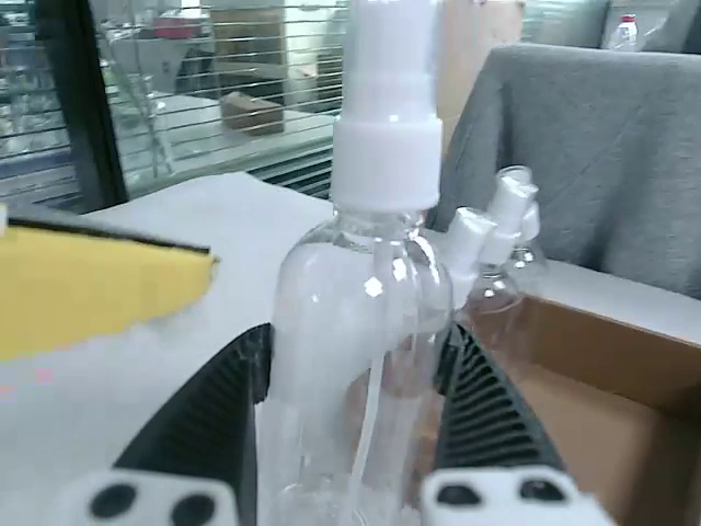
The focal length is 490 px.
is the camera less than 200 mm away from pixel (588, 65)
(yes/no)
No
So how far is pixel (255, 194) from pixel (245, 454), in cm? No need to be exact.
58 cm
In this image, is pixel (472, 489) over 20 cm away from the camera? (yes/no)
No
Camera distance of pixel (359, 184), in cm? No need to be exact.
9 cm
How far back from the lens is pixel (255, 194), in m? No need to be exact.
0.65 m
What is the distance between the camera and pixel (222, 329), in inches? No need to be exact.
15 in
